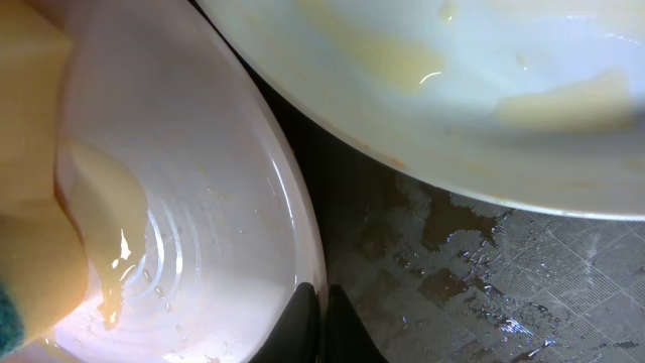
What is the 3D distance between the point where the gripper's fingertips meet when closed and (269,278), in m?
0.021

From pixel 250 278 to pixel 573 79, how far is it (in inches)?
4.12

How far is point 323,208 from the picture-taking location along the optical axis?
10.0 cm

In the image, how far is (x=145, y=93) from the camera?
97 millimetres

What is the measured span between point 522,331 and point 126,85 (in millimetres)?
141

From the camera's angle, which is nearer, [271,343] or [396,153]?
[271,343]

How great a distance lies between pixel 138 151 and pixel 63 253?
0.192ft

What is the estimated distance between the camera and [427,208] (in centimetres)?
9.2

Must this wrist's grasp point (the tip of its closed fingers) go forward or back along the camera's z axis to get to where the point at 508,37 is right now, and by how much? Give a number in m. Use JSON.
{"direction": "back", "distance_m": 0.023}

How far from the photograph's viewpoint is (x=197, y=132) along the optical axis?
0.097 metres

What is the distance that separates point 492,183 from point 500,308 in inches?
1.72

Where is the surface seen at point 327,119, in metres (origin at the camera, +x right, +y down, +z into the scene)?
(0.002, -0.015, 0.080)

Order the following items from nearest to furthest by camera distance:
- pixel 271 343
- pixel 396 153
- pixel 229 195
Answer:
pixel 271 343, pixel 396 153, pixel 229 195

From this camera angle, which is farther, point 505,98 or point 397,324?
point 397,324

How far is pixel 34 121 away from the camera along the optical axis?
0.108 metres

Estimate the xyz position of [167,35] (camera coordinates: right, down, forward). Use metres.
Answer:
(-0.042, -0.040, 0.089)

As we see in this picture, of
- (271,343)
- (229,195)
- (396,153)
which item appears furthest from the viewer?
(229,195)

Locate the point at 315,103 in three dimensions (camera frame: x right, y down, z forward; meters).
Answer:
(-0.001, -0.019, 0.081)

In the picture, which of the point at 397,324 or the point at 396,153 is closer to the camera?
the point at 396,153

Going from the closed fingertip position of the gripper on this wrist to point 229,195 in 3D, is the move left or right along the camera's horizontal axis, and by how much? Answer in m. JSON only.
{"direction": "left", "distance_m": 0.028}

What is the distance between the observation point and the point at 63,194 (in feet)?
0.382

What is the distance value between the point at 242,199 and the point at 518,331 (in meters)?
0.093

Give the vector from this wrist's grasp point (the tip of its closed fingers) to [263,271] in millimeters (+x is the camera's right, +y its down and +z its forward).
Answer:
(-18, -5, 13)

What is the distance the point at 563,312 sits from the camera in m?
0.093

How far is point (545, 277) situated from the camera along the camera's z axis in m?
0.091

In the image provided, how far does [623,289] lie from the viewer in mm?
88
